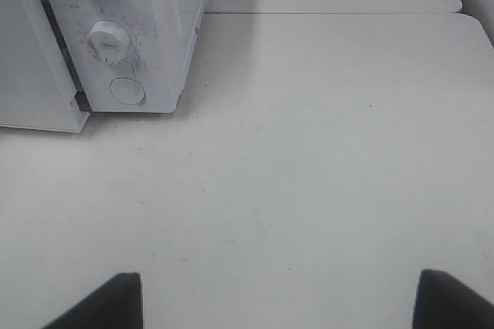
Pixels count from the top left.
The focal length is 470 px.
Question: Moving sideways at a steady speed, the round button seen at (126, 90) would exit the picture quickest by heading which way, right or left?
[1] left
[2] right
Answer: [1]

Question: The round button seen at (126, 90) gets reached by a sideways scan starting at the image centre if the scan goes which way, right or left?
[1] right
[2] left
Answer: [2]

